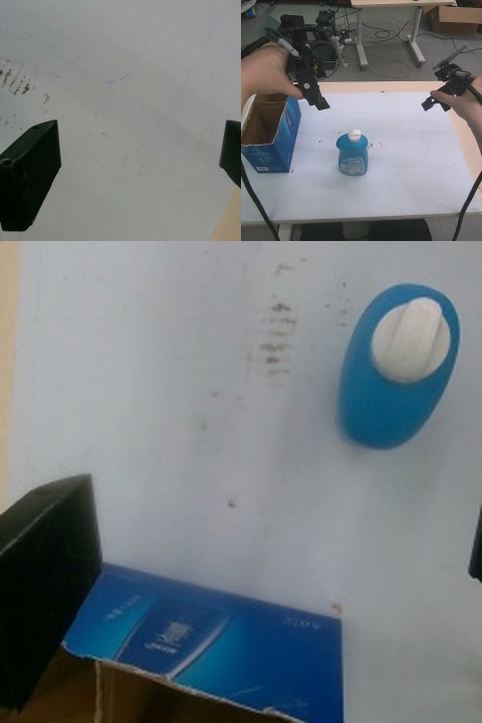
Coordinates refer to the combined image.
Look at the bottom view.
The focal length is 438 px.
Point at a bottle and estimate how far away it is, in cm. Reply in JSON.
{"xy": [398, 360], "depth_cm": 19.0}
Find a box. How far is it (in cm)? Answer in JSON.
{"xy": [217, 643], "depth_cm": 31.6}
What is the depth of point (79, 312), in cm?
41.8
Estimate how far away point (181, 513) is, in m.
0.42
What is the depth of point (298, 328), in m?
0.38
